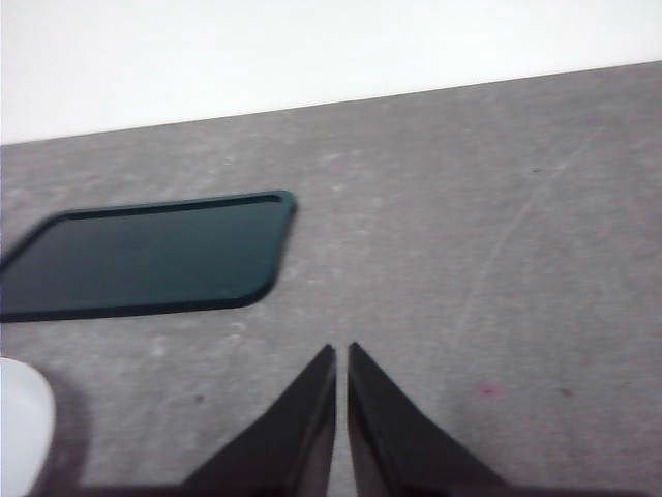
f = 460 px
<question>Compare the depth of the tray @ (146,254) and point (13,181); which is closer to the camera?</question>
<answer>Looks like the tray @ (146,254).</answer>
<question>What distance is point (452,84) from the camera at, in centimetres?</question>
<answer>Close to 67.8 centimetres.</answer>
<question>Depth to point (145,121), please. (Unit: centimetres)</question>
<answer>That's 73.4 centimetres.</answer>
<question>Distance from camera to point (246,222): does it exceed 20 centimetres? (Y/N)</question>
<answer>Y</answer>
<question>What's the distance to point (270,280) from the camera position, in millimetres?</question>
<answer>It's roughly 345 millimetres from the lens.</answer>
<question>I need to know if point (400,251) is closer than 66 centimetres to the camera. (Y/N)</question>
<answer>Y</answer>
